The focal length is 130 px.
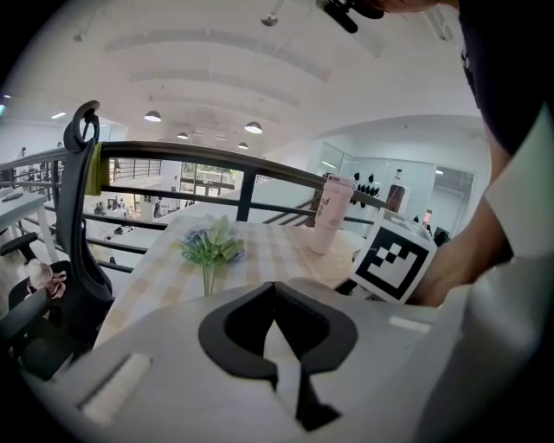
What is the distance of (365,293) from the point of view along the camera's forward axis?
0.377 ft

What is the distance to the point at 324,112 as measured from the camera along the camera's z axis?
7.860 feet

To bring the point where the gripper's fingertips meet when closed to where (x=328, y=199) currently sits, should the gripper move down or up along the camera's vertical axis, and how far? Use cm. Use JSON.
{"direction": "up", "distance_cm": 11.5}

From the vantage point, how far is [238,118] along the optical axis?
437.8 cm

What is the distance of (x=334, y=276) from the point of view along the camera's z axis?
12.98 inches

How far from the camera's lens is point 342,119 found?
1.94 meters

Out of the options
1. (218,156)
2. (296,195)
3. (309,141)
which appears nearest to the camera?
(218,156)

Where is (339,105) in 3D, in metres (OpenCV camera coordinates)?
(1.315, -2.254, 1.944)

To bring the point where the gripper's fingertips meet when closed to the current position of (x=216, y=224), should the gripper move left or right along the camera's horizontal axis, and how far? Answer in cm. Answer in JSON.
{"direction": "left", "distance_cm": 12.8}

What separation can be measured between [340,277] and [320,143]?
396.4 cm

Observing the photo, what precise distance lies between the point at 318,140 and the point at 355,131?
1471mm

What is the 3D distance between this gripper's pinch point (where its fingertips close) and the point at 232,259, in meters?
0.23

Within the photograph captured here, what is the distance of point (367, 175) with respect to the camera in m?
3.50

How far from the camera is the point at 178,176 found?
18.340ft

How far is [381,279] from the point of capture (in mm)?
96

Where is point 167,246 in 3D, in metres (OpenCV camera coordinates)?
(-0.270, 0.069, 0.277)

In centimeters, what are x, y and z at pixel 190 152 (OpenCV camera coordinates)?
(-36.0, -29.0, 47.8)

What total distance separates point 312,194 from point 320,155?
5.487ft

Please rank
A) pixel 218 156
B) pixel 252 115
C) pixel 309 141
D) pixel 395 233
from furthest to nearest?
pixel 252 115 > pixel 309 141 > pixel 218 156 > pixel 395 233

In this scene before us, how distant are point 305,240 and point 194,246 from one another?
0.40 meters

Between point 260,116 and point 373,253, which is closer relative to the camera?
point 373,253

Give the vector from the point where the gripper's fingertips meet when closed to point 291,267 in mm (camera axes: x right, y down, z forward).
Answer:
(39, 76, 222)

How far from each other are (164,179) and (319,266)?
7.90 m

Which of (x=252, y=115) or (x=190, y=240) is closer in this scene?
(x=190, y=240)

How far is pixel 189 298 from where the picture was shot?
17.5cm

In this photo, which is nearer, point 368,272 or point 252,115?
point 368,272

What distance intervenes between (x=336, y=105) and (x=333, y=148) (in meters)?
1.79
